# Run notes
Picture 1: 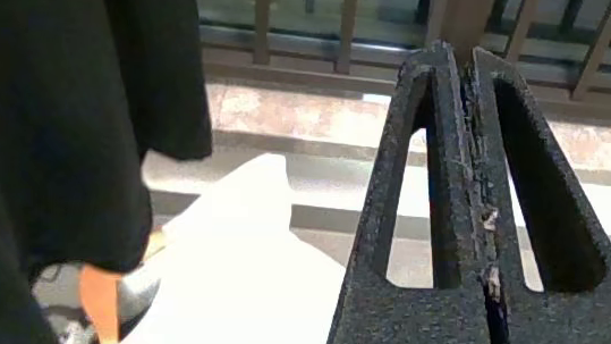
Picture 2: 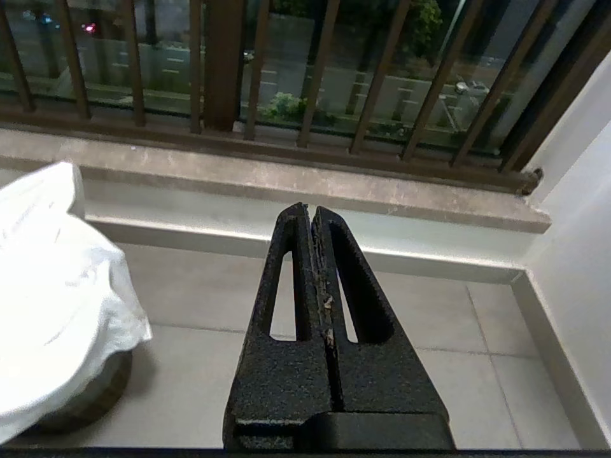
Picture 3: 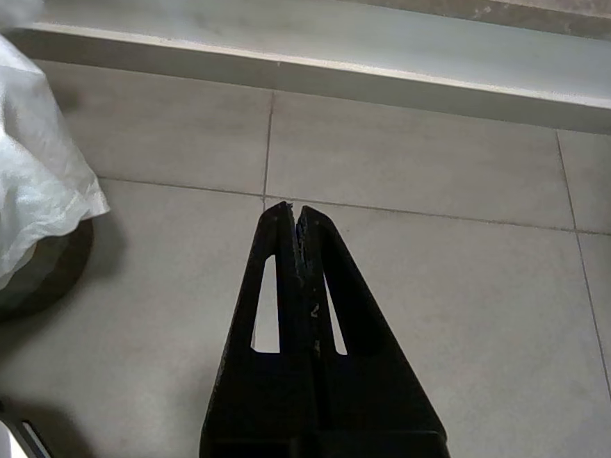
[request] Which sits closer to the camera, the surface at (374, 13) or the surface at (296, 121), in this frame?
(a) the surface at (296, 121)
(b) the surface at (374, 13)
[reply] b
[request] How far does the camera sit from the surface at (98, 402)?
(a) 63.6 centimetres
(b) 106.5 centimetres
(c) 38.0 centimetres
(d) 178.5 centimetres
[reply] a
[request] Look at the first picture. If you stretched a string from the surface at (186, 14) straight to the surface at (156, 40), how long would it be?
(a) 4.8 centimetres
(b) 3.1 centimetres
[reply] b
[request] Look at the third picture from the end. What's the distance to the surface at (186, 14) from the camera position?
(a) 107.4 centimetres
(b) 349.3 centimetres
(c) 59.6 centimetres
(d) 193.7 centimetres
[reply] c
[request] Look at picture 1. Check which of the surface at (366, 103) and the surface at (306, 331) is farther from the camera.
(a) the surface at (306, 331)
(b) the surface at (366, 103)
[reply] b
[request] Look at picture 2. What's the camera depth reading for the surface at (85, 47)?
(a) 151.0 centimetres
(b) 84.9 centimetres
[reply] b
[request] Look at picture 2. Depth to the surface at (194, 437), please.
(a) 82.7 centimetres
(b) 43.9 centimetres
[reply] a
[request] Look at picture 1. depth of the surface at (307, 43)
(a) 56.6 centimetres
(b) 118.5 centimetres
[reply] b
